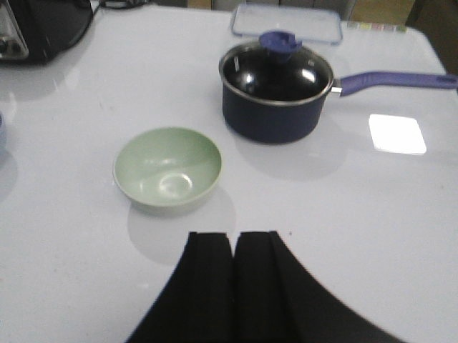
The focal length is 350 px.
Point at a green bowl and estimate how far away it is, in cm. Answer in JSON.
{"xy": [167, 169], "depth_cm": 50.4}
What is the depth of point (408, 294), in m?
0.395
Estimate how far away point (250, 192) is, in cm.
48.2
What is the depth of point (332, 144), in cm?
55.0
